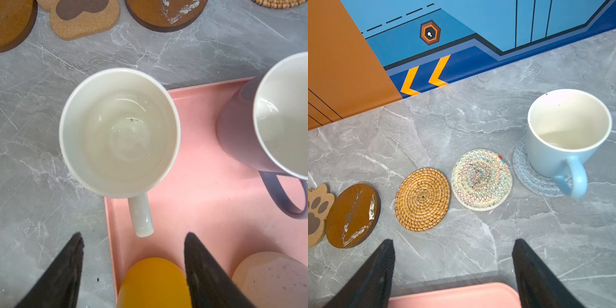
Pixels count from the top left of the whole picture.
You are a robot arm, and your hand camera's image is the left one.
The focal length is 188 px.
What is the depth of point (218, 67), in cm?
22.9
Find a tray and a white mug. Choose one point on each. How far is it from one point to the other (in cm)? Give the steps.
Tray: at (206, 199), depth ~ 21.8 cm
White mug: at (119, 133), depth ~ 22.1 cm
Gap in the image plane ~ 12.5 cm
Depth gap = 22.1 - 21.8 = 0.3 cm
Total distance = sqrt(gap in the image plane**2 + depth gap**2) = sqrt(12.5**2 + 0.3**2) = 12.5 cm
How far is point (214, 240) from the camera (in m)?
0.214
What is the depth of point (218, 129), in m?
0.211
